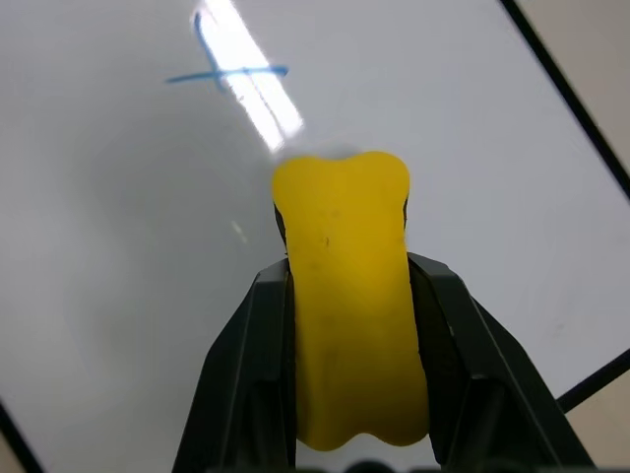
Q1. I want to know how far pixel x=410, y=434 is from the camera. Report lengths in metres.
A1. 0.073 m.

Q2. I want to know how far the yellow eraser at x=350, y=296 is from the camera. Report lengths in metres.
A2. 0.081 m.

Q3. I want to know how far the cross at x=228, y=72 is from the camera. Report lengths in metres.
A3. 0.123 m.

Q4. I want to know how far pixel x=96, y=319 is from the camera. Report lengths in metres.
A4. 0.117 m.

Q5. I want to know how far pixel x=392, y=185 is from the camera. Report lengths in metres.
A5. 0.092 m.

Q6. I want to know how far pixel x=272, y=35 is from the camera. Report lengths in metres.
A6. 0.124 m.

